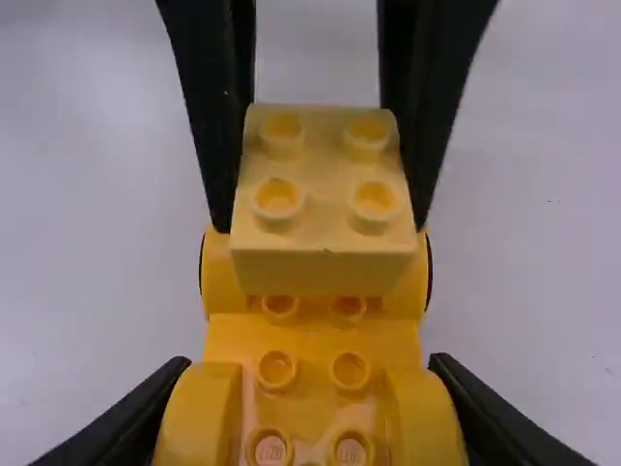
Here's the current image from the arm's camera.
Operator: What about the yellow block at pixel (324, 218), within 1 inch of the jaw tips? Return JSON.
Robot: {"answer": false}
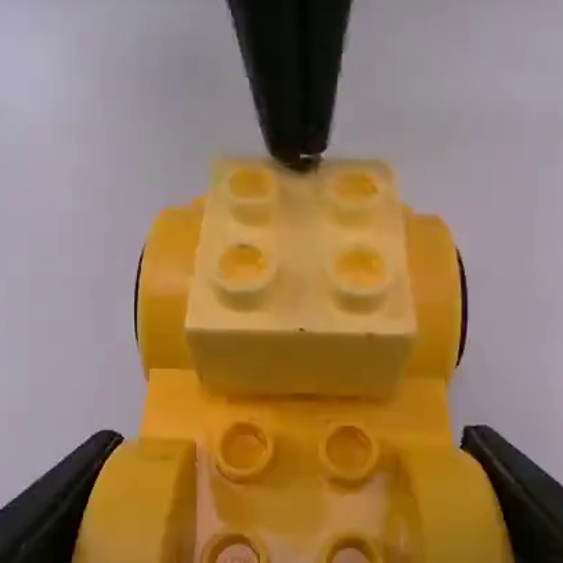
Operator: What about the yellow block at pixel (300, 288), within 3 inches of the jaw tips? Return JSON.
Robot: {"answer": true}
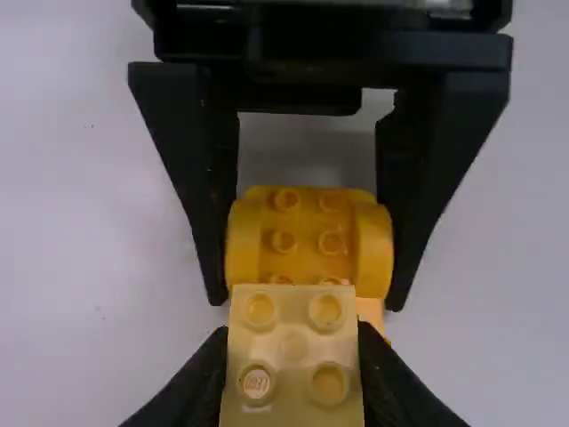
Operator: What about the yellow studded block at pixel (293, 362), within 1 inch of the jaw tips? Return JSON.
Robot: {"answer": true}
